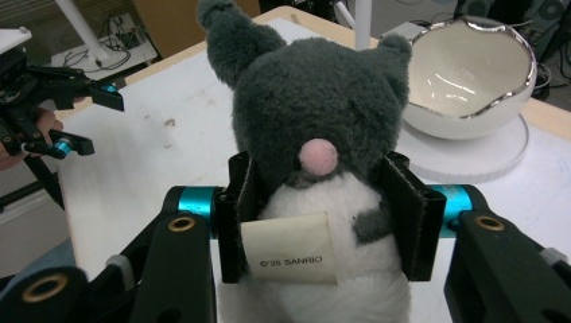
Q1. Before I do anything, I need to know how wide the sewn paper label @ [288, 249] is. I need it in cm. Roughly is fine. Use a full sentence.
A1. In reality, the sewn paper label @ [288, 249] is 2cm wide.

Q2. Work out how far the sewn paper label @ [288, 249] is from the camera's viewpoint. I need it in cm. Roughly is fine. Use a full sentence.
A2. The estimated depth of the sewn paper label @ [288, 249] from the camera is 7cm.

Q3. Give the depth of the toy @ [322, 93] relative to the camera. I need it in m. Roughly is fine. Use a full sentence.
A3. The toy @ [322, 93] lies at roughly 0.08m from the camera.

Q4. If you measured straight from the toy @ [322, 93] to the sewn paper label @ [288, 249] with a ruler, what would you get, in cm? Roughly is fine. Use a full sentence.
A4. The straight-line distance between the toy @ [322, 93] and the sewn paper label @ [288, 249] is 4cm.

